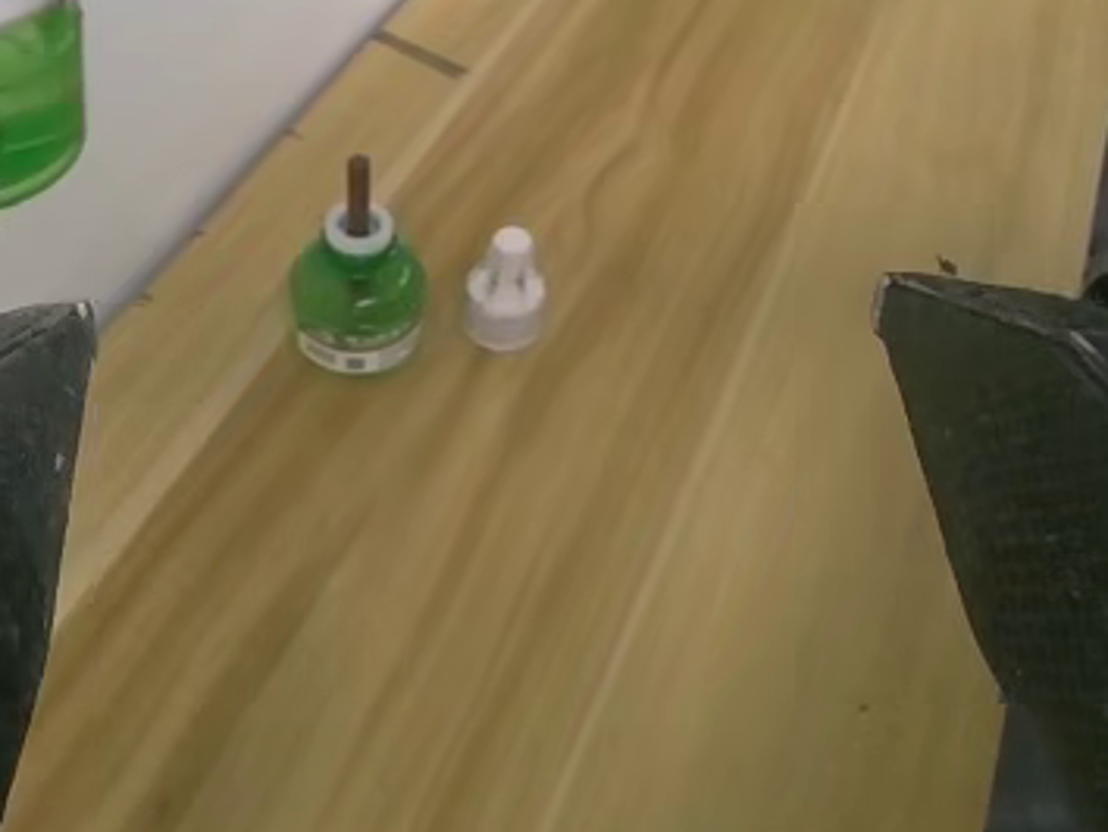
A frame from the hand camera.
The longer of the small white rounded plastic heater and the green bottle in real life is the green bottle.
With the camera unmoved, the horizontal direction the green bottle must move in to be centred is right.
